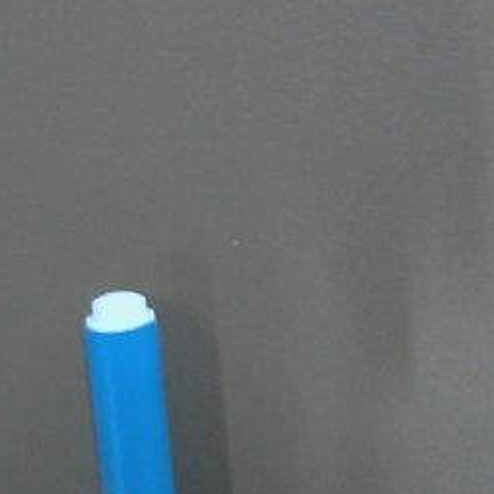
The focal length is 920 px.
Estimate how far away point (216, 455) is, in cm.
21.2
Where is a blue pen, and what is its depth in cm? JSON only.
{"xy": [120, 335], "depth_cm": 20.0}
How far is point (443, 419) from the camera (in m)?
0.207
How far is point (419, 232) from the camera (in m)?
0.208
